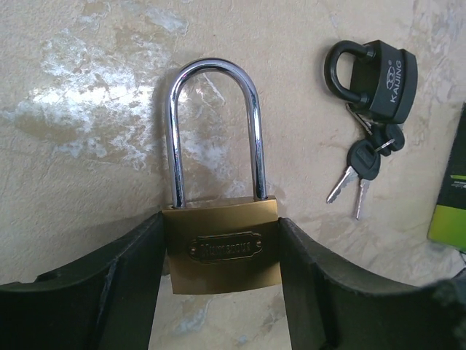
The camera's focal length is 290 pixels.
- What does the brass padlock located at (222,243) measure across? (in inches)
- Just about 1.8 inches.
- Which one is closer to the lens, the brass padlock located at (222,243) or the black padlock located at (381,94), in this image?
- The brass padlock, by the look of it.
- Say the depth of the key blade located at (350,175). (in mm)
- Somewhere near 235 millimetres.
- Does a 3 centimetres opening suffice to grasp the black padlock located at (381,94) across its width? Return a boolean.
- false
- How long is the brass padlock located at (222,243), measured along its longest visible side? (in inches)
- Best guess, 4.6 inches.
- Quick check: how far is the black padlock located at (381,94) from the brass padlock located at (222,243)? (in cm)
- About 16.4 centimetres, straight-line.
